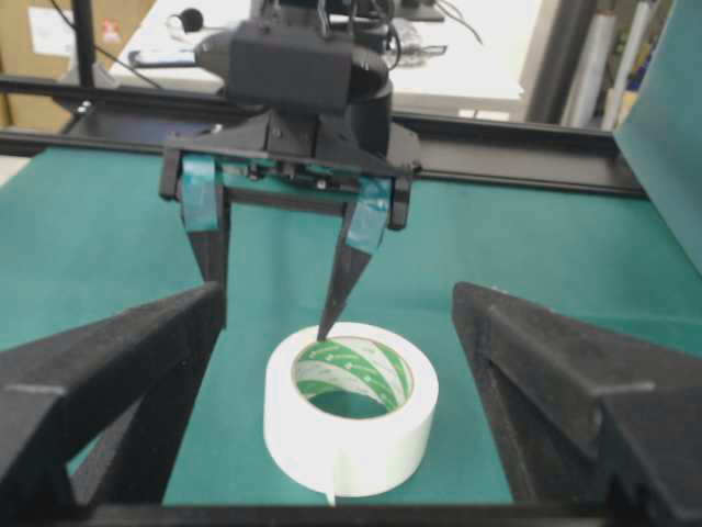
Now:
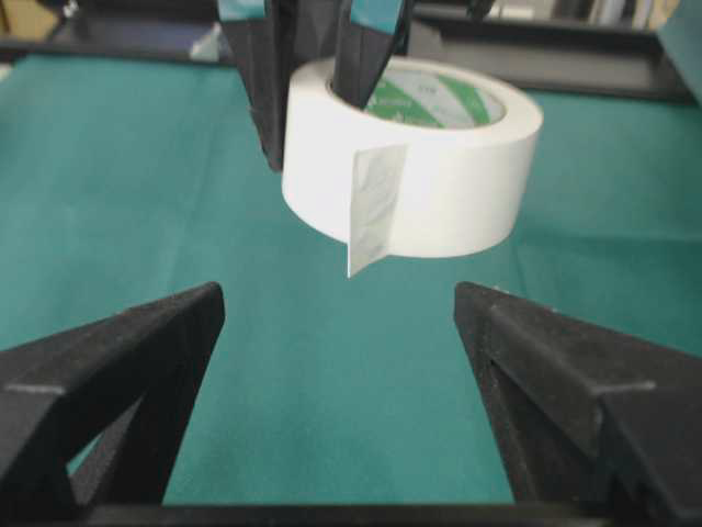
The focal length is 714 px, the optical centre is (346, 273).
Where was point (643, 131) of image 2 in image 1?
[600, 221]
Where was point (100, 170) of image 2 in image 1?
[109, 251]
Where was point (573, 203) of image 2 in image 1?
[536, 285]
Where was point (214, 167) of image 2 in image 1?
hidden
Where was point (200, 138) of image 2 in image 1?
hidden
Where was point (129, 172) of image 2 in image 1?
[136, 253]
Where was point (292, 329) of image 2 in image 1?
hidden
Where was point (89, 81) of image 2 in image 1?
[99, 172]
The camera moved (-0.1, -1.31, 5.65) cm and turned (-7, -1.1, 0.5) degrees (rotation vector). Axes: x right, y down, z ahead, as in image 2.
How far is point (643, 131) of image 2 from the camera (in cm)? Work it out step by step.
Same point in image 1: (600, 221)
Lens distortion: small
With the camera's turn undone = (600, 221) rotated by (7, 1.1, -0.5) degrees = (619, 129)
Shift in x = 619 - 643 = -24 px
Pixels from centre = 619 - 346 = 273 px
Depth = (focal length × move right - pixels from centre × move ahead) / shift = (714 × (-0.1) - 273 × 5.65) / (-24) = (-71.4 - 1542.45) / (-24) = -1613.85 / (-24) = 67.2 cm
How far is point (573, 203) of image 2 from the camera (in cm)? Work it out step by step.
Same point in image 1: (536, 285)
Lens distortion: small
With the camera's turn undone = (536, 285) rotated by (7, 1.1, -0.5) degrees = (552, 196)
Shift in x = 552 - 573 = -21 px
Pixels from centre = 552 - 346 = 206 px
Depth = (focal length × move right - pixels from centre × move ahead) / shift = (714 × (-0.1) - 206 × 5.65) / (-21) = (-71.4 - 1163.9) / (-21) = -1235.3 / (-21) = 58.8 cm
